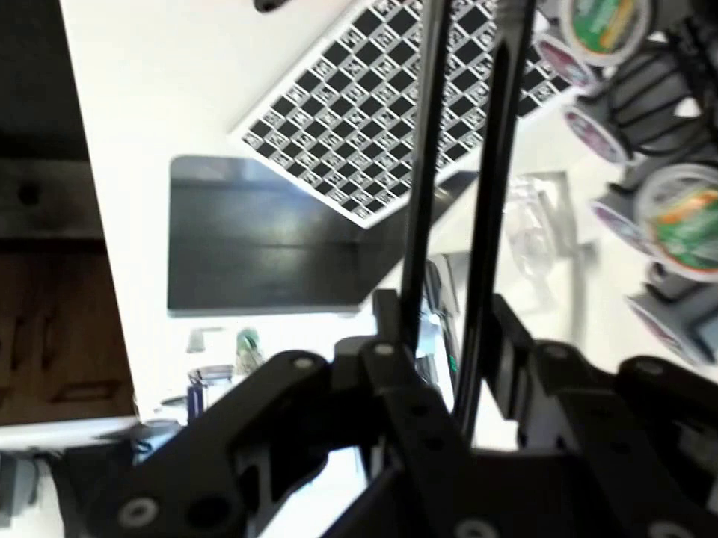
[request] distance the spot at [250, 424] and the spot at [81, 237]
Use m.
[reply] The distance from the spot at [250, 424] to the spot at [81, 237] is 2.55m.
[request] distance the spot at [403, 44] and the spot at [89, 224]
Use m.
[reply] The distance from the spot at [403, 44] to the spot at [89, 224] is 2.14m.
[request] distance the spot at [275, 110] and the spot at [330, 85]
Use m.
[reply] The distance from the spot at [275, 110] to the spot at [330, 85] is 0.07m.
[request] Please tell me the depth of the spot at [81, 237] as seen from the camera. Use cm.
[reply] Measured from the camera, the spot at [81, 237] is 235cm away.
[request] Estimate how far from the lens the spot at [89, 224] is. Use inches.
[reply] The camera is separated from the spot at [89, 224] by 89in.
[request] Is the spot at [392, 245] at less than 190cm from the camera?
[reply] Yes
